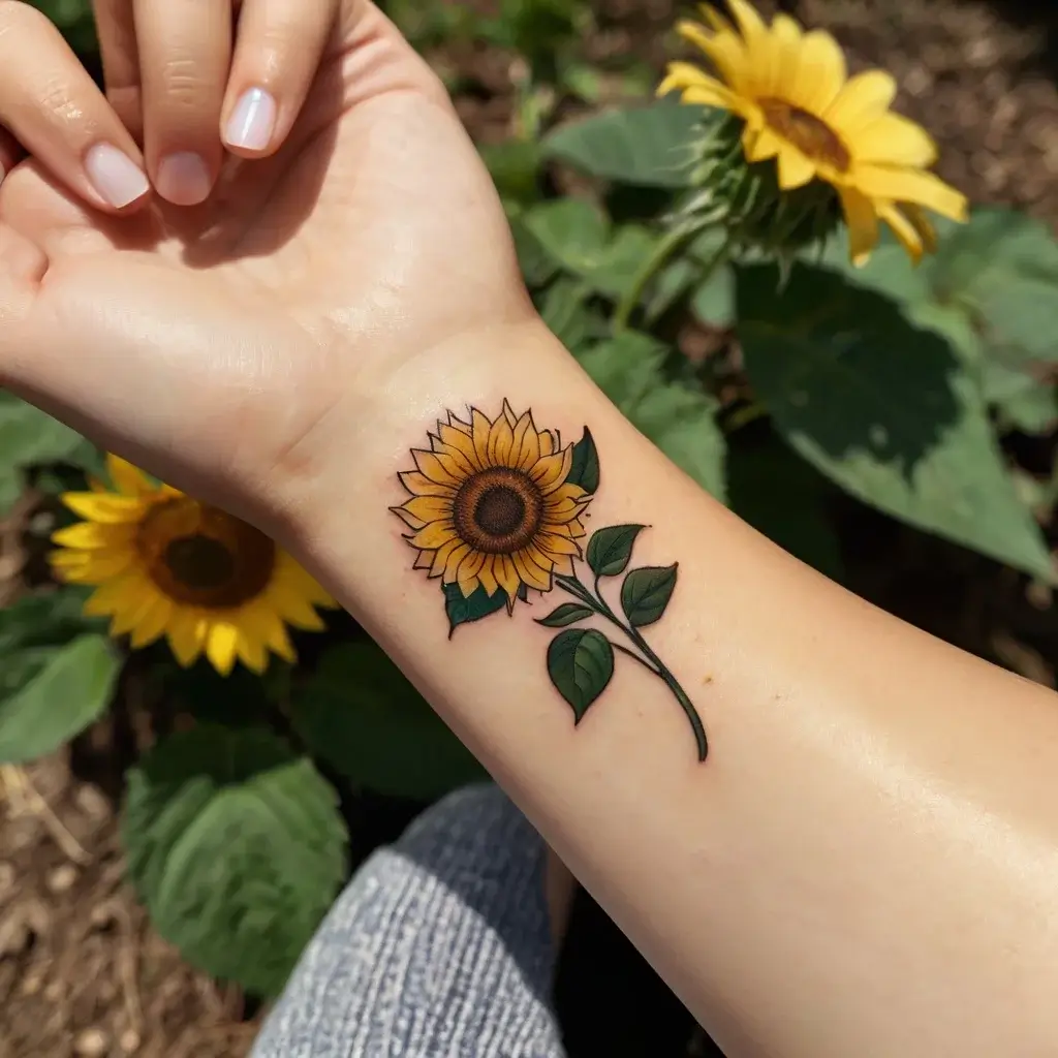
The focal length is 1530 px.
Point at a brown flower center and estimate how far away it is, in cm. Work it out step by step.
Pixel: (205, 555)
Endpoints: (139, 528), (269, 580)
Size in pixels = sqrt((269 - 139)^2 + (580 - 528)^2) = 140 px
Physical size: about 4.8 cm
Distance = focal length * physical size / size in pixels = 1530 * 4.8 / 140 = 52.5 cm
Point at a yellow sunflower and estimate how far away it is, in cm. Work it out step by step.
Pixel: (183, 573)
Endpoints: (62, 499), (320, 628)
Size in pixels = sqrt((320 - 62)^2 + (628 - 499)^2) = 288 px
Physical size: about 9.9 cm
Distance = focal length * physical size / size in pixels = 1530 * 9.9 / 288 = 52.6 cm
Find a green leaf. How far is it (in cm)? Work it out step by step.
Pixel: (234, 849)
Endpoints: (198, 727), (274, 994)
Size in pixels = sqrt((274 - 198)^2 + (994 - 727)^2) = 278 px
Physical size: about 10.1 cm
Distance = focal length * physical size / size in pixels = 1530 * 10.1 / 278 = 55.6 cm
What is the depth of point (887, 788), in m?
0.425
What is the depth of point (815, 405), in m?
0.582
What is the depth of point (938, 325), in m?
0.612
